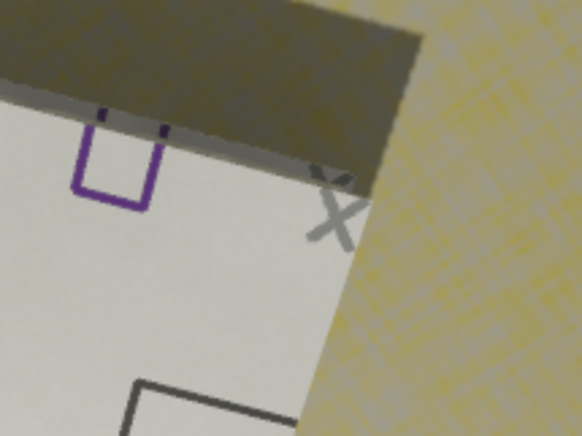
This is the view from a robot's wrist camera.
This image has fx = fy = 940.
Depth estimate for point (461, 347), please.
0.144 meters

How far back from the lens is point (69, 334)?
0.122 meters

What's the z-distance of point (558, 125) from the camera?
0.136 meters

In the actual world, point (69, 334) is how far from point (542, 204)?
0.069 meters

